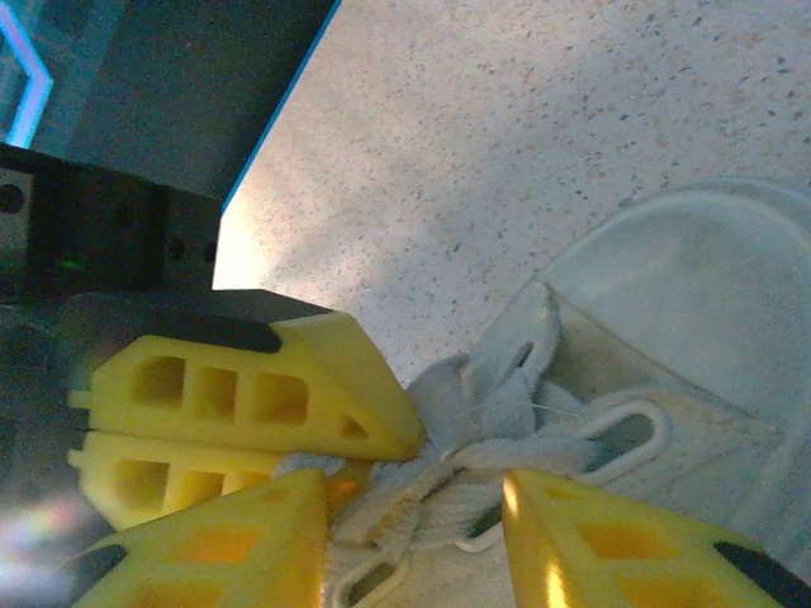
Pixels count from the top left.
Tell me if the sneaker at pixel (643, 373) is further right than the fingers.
yes

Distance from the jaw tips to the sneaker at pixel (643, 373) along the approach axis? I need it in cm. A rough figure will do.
2 cm

